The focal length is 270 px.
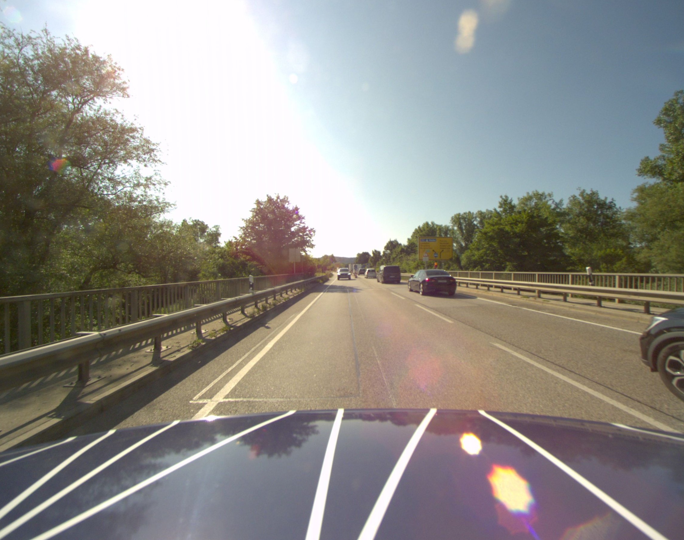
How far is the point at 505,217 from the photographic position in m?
25.9

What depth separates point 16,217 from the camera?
9514mm

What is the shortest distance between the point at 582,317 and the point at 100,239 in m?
16.4

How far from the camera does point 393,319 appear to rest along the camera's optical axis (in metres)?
8.78

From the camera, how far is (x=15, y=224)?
1028 centimetres

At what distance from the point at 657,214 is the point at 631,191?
4.12 meters

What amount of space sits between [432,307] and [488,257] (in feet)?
58.0

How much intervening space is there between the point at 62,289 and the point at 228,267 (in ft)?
45.1

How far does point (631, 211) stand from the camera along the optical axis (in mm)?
28060

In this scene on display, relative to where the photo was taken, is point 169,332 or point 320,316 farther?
point 320,316

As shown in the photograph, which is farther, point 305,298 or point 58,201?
point 305,298

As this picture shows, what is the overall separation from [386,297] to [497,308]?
18.5 feet

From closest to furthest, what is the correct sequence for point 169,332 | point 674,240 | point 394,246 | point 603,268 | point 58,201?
point 169,332 < point 58,201 < point 674,240 < point 603,268 < point 394,246

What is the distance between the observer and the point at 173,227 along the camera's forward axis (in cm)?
1199

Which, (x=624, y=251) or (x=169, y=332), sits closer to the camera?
(x=169, y=332)

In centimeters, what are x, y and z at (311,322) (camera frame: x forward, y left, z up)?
(853, 95, -164)

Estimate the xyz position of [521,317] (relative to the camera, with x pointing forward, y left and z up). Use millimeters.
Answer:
(8631, -5654, -1504)

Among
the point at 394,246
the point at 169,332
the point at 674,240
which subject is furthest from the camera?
the point at 394,246

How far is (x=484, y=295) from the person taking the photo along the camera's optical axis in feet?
47.5

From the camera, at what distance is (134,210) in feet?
39.0

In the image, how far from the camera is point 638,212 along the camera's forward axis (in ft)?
91.6

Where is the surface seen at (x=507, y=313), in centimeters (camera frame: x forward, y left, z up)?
(948, -572, -150)

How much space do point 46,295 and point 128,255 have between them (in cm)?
260
